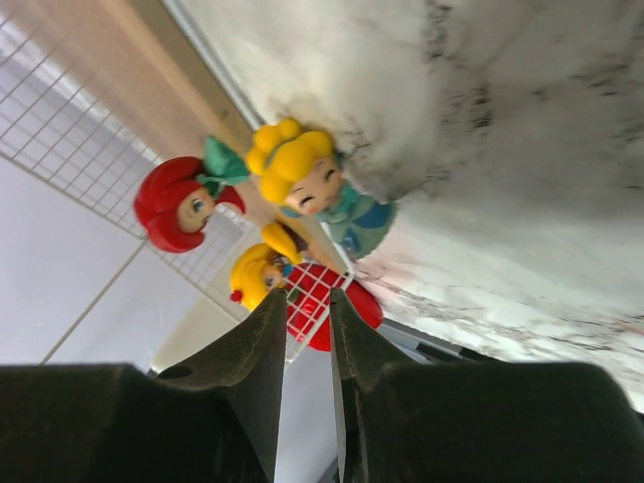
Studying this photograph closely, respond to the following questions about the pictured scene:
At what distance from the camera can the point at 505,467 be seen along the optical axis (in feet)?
0.10

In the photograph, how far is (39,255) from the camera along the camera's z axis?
19.49 inches

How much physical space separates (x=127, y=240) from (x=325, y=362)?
34.1 centimetres

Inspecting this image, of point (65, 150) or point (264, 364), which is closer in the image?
point (264, 364)

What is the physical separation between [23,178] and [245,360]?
0.56 meters

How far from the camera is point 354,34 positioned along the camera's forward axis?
8.6 centimetres

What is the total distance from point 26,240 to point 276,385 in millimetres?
521

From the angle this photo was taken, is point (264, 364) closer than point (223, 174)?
Yes

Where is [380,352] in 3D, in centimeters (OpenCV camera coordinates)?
(1.2, 2.3, 8.5)

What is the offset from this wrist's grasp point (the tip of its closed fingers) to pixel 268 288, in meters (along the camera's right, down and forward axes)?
(-0.029, 0.008, 0.096)

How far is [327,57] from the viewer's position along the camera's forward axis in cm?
9.9

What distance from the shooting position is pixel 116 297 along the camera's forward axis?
52.2cm

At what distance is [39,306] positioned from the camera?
495 millimetres

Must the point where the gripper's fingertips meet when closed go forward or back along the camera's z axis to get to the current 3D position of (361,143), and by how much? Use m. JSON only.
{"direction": "back", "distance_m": 0.022}

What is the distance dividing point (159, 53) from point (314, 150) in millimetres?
60

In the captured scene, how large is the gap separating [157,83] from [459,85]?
0.408 feet

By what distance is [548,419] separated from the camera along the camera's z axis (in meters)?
0.03

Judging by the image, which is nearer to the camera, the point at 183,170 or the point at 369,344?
the point at 369,344

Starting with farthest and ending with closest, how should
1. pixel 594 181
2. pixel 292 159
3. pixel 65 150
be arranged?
pixel 65 150, pixel 292 159, pixel 594 181

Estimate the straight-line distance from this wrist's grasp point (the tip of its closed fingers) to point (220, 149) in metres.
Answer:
0.08

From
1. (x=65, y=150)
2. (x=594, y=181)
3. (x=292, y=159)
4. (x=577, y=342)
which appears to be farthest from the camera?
(x=65, y=150)

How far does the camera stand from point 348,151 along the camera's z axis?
0.14m

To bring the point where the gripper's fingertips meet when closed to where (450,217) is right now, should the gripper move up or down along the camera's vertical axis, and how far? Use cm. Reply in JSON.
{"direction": "up", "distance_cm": 2.8}

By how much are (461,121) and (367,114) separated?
29 mm

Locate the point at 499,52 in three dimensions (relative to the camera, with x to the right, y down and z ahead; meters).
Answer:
(0.030, -0.033, 0.068)

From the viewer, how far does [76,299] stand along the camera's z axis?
50.8 centimetres

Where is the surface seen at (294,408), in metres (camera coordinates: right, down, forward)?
(-0.047, 0.252, 0.604)
